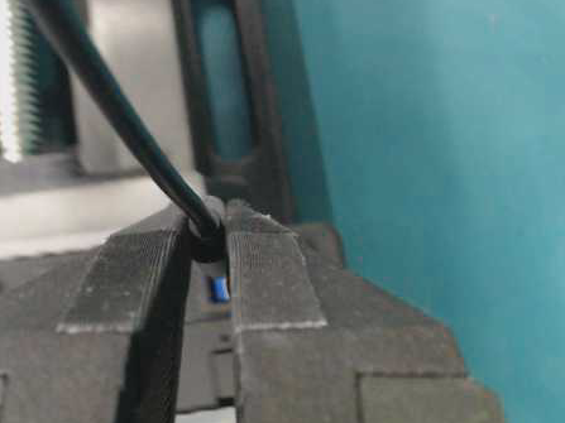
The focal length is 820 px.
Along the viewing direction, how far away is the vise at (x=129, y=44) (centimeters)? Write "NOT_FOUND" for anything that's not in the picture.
~25.6 cm
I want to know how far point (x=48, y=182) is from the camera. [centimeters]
~22.3 cm
